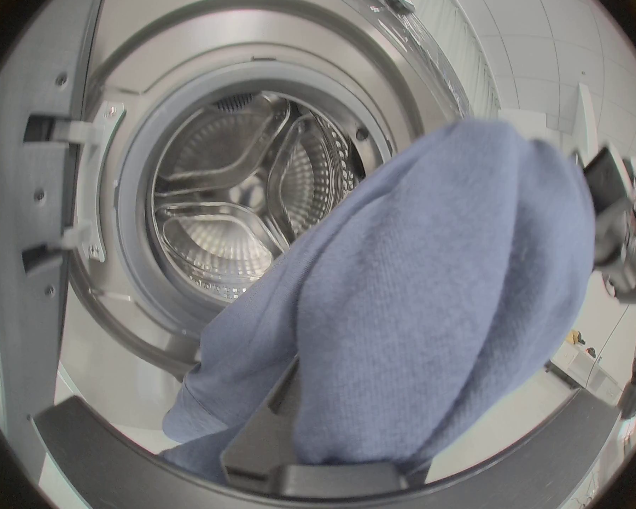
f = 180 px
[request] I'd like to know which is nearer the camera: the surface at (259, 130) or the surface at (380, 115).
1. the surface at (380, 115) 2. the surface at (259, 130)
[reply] 1.
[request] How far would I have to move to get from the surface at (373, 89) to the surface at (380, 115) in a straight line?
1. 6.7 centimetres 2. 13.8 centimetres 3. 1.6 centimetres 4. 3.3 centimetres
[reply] 4.
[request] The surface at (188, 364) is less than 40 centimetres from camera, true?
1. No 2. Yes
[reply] 2.
